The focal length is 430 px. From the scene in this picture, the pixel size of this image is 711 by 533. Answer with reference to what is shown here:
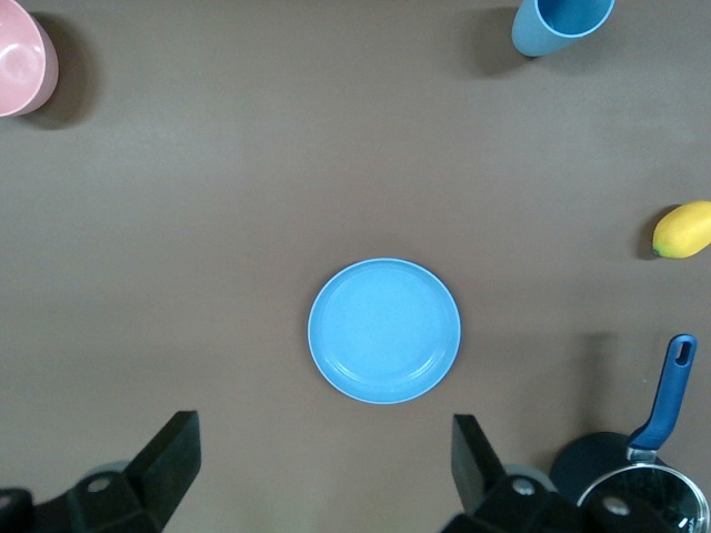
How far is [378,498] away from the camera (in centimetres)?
62.8

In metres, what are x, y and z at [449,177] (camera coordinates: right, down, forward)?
(0.116, -0.116, 0.546)

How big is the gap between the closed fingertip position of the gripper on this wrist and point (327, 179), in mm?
422

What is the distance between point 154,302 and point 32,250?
0.570 feet

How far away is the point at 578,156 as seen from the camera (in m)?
0.540

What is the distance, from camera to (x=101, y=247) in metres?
0.565

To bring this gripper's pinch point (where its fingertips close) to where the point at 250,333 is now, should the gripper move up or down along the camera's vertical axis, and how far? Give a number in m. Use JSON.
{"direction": "down", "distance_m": 0.029}

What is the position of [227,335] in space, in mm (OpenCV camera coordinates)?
(-179, 92, 586)

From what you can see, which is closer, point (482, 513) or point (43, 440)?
point (482, 513)

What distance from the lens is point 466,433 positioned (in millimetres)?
132

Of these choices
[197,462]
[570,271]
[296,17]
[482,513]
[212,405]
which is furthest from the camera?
[212,405]

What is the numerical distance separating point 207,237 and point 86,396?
295 mm

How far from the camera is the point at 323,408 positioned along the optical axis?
60.3 centimetres

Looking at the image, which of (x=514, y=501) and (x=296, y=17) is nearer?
(x=514, y=501)

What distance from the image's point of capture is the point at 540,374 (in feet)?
1.942

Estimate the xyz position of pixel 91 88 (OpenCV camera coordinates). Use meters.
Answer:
(-0.332, -0.224, 0.530)

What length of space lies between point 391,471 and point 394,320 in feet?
0.753

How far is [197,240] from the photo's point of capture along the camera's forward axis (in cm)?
56.3

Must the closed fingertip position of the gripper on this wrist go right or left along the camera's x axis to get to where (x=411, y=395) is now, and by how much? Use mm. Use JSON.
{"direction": "right", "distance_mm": 82}

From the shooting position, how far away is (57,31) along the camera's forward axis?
0.519 metres

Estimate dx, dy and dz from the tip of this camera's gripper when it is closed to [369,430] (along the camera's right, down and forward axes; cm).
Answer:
(2.7, 17.0, 44.5)

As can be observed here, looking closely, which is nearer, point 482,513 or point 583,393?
point 482,513

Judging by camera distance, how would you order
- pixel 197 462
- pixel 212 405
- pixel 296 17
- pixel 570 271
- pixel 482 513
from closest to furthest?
pixel 482 513
pixel 197 462
pixel 296 17
pixel 570 271
pixel 212 405

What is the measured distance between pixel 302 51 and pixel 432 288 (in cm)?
33.6

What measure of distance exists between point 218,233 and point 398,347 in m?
0.282

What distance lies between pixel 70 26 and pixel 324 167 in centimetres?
35.1

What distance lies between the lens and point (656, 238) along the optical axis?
541 millimetres
